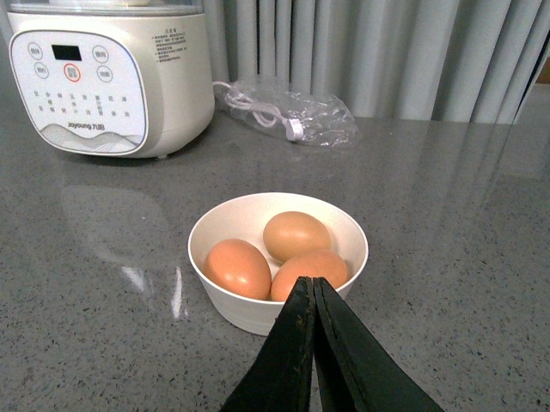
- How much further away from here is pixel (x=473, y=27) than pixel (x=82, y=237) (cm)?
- 24.9 cm.
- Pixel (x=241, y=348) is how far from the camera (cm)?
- 21.0 cm.
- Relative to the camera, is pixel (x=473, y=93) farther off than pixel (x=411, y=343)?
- Yes.
